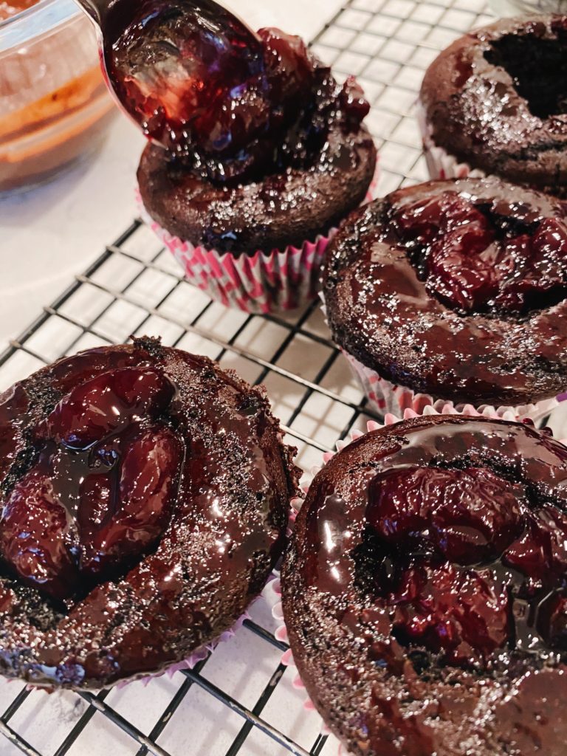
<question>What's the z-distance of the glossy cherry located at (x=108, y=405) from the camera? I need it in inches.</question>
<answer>about 7.8 inches</answer>
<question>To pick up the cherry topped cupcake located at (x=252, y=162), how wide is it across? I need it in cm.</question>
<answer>about 6.4 centimetres</answer>
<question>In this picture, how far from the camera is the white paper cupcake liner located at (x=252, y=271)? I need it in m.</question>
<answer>about 0.256 metres</answer>
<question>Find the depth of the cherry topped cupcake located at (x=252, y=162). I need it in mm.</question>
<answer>about 245 millimetres</answer>
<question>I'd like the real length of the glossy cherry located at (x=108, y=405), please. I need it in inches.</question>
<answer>about 1.1 inches</answer>
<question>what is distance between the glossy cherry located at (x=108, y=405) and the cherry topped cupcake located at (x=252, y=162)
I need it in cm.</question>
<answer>about 8.5 centimetres</answer>
